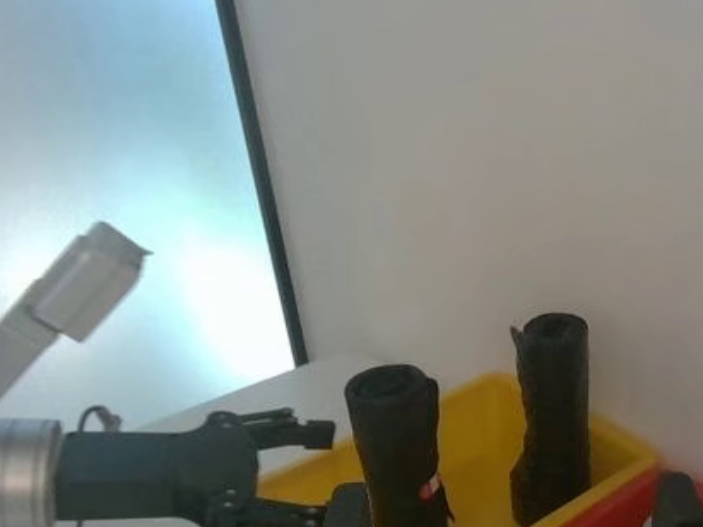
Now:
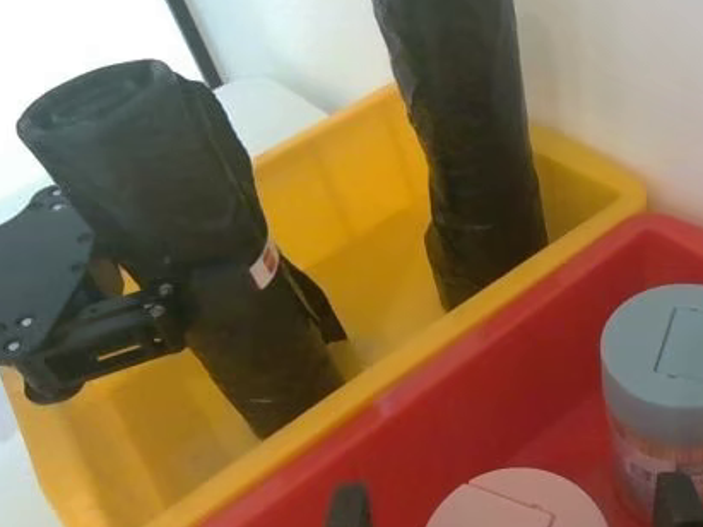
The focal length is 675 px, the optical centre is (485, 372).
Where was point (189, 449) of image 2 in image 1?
out of view
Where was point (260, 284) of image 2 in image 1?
[425, 496]
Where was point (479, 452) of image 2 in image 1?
out of view
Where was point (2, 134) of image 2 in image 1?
[133, 371]
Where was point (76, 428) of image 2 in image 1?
out of view
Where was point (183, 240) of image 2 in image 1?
[407, 464]
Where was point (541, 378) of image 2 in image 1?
out of view
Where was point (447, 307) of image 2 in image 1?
[520, 522]
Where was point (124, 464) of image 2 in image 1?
out of view
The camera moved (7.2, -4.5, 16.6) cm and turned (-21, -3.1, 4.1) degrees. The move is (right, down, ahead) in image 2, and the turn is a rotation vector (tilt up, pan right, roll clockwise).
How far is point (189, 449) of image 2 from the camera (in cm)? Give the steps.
Match in image 1: out of view, so can't triangulate
Estimated depth ≈ 30.8 cm
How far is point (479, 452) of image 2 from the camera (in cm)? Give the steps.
Match in image 1: out of view, so can't triangulate
Estimated depth ≈ 26.0 cm
